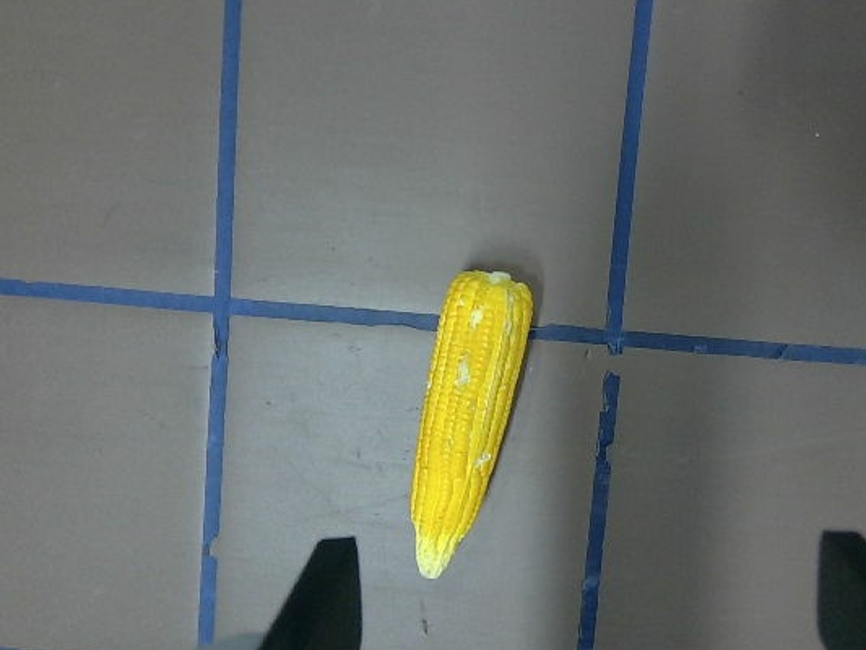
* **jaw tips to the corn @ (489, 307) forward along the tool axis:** 10.0 in.
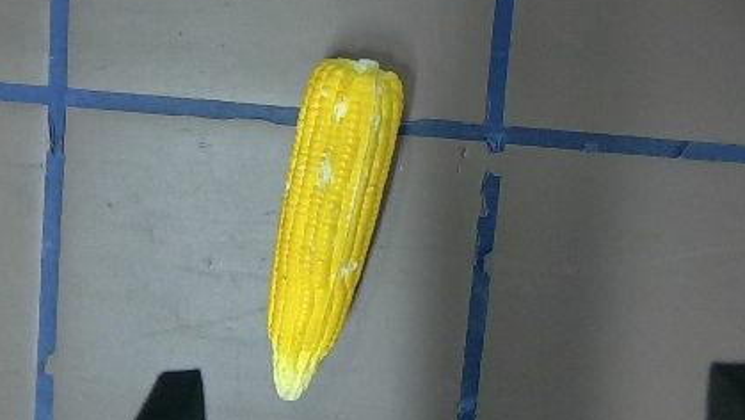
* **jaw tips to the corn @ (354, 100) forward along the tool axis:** 9.7 in.
